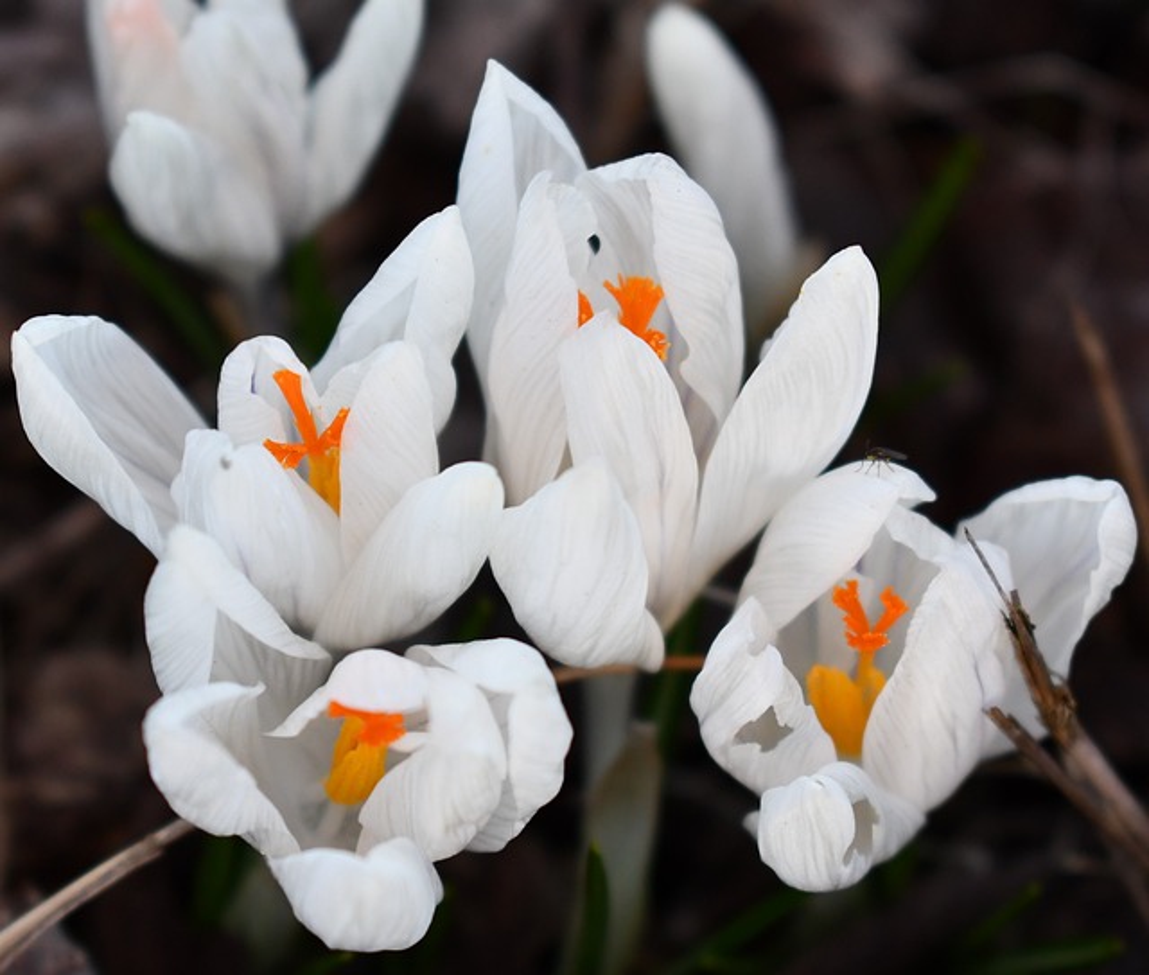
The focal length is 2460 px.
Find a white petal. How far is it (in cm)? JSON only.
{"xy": [792, 410], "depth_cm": 19.4}
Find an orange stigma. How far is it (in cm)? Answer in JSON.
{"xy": [866, 681], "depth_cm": 20.5}
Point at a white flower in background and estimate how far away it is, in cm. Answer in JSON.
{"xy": [632, 383], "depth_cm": 18.8}
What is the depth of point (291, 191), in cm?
23.8
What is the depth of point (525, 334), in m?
0.194
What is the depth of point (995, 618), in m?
0.195
